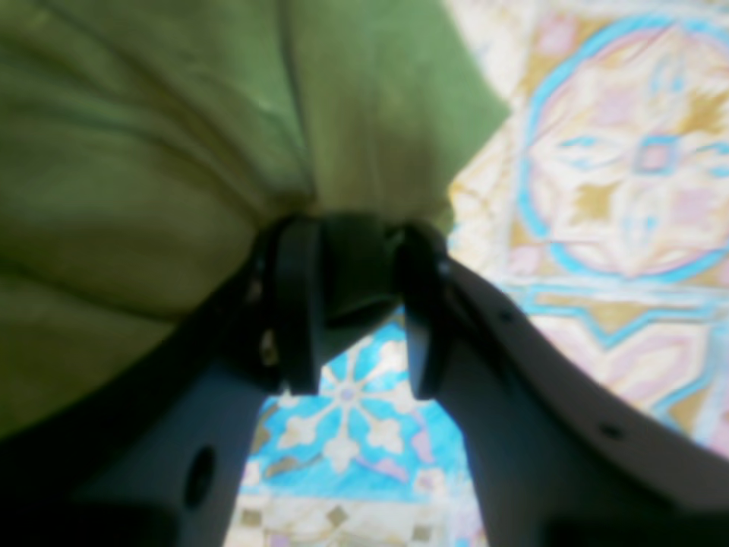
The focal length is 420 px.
Can you tell how far the spot at pixel (80, 340) is from the camera? Answer: 5.0 inches
is the spot at pixel (527, 74) behind the spot at pixel (272, 509) depth-wise Answer: no
How much distance separates the camera from the spot at pixel (523, 64)? Answer: 5.2 inches
What depth would a depth sensor at the camera report for the spot at pixel (678, 148)? Answer: 5.4 inches
Measure the spot at pixel (645, 123) to the spot at pixel (678, 148), straight line. Answer: 0.6 inches
Please report the distance between the lens and the spot at pixel (727, 298). Answer: 5.8 inches
